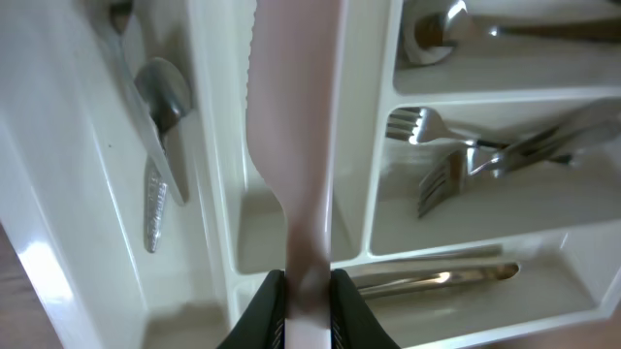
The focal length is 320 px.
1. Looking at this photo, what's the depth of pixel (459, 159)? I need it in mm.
About 229 mm.
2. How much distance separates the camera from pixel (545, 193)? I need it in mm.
The depth is 256 mm.
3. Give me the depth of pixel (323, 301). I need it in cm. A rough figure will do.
Approximately 9 cm.
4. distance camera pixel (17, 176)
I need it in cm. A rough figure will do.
I'd say 13 cm.
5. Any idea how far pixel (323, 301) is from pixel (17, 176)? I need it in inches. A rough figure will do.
Best guess: 6 in.
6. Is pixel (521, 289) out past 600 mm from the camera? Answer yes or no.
no
